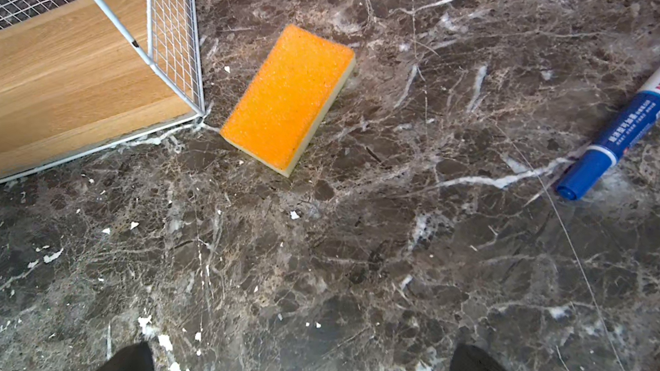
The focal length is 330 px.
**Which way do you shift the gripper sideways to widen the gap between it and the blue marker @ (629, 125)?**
Left

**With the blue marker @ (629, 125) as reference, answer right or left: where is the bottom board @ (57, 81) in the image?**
Left

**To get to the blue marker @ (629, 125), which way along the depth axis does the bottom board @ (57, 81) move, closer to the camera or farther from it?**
Closer

